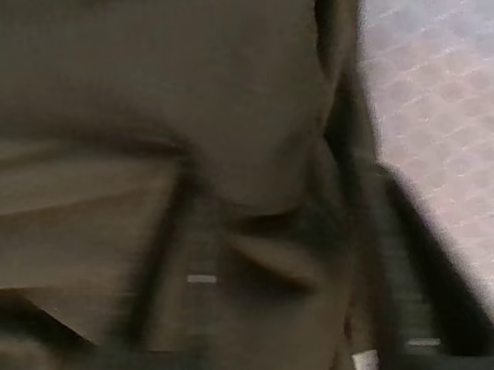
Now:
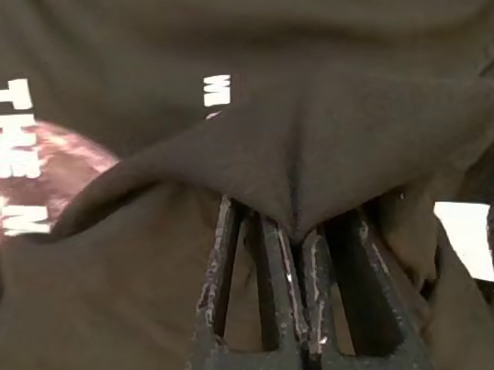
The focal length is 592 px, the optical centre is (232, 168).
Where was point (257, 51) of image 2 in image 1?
out of view
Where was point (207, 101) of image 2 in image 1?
out of view
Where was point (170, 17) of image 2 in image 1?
out of view
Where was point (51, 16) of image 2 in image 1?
out of view
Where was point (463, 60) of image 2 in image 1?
out of view
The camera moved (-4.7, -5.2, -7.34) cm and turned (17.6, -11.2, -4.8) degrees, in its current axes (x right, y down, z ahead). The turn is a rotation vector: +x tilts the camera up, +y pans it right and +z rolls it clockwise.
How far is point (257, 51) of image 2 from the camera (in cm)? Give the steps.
Same point in image 1: out of view, so can't triangulate
Depth: about 19.4 cm
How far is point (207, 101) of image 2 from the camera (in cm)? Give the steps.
Same point in image 1: out of view, so can't triangulate
Depth: about 19.8 cm
